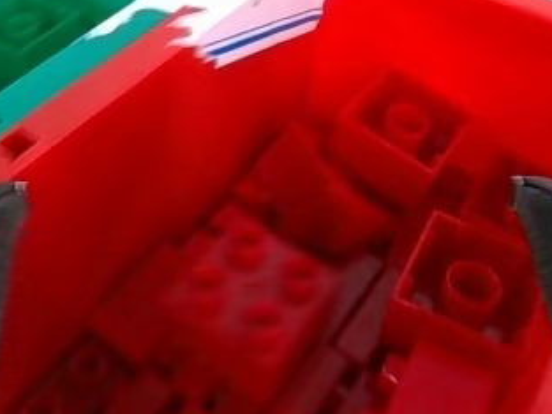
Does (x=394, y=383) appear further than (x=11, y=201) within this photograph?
Yes

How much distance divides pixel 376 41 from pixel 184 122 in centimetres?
7.1

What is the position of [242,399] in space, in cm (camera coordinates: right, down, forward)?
(-0.8, 4.5, 17.0)

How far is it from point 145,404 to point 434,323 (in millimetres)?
70

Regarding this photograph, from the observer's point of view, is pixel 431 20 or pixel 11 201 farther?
pixel 431 20

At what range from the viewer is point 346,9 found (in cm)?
20.8

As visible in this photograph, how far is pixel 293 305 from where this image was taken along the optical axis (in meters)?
0.175

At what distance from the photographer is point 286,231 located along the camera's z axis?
0.673 ft

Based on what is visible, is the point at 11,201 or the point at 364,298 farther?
the point at 364,298

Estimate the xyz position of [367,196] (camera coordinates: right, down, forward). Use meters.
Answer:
(0.027, -0.003, 0.207)

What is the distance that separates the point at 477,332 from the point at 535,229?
0.076 m

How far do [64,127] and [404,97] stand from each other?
0.113m

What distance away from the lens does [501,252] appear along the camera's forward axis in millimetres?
185

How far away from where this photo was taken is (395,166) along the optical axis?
0.660 feet

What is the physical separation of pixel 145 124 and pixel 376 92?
0.079 metres

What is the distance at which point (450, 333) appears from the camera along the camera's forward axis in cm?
16.9

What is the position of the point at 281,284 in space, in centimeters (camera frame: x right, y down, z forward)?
(0.1, 1.9, 17.8)

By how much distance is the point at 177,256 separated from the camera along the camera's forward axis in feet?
0.614

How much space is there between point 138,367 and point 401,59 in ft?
0.384

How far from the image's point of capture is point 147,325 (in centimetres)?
17.5

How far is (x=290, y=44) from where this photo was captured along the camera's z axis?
0.666 feet
